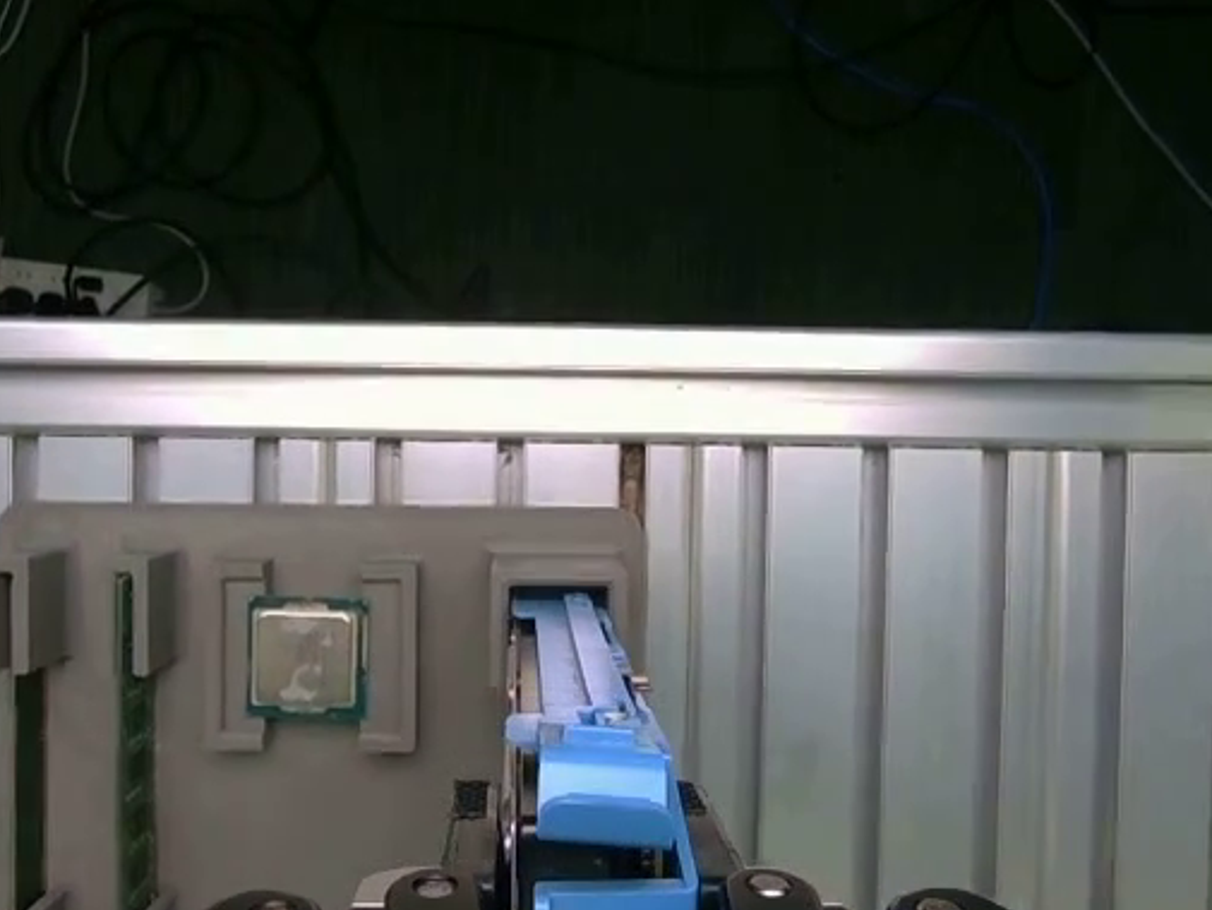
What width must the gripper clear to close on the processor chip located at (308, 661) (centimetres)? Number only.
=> 3.5
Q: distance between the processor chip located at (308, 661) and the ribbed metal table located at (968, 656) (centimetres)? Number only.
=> 21.4
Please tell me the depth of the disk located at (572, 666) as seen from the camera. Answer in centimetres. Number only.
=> 18.3
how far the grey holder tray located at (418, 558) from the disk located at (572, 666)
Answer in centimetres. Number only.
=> 12.7
